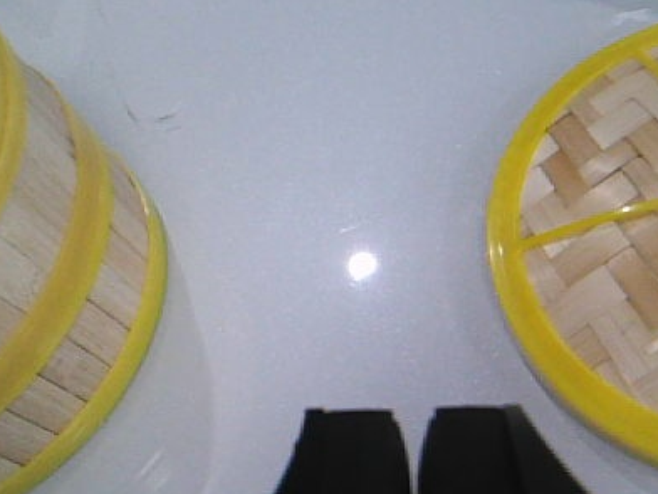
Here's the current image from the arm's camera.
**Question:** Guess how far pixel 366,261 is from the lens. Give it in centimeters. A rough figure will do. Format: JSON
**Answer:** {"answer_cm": 39}

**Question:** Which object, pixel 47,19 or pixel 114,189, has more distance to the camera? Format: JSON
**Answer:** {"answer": "pixel 47,19"}

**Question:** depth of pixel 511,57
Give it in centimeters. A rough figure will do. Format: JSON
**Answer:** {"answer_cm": 43}

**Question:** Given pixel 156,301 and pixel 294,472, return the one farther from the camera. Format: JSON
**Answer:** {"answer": "pixel 156,301"}

